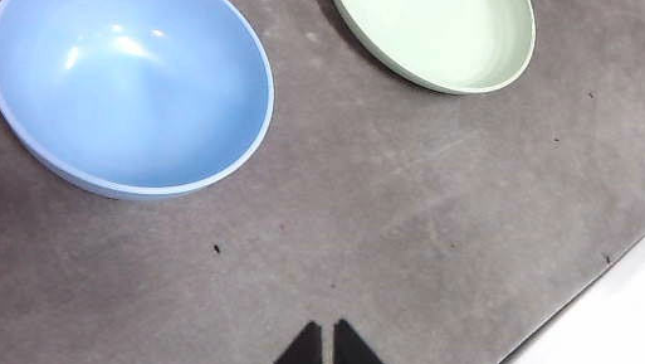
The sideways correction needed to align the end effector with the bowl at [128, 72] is 11.7 cm left.
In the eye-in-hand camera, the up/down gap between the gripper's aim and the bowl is 2.5 cm up.
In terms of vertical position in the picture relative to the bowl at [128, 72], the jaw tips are further down.
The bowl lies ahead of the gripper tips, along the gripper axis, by 23.1 cm.
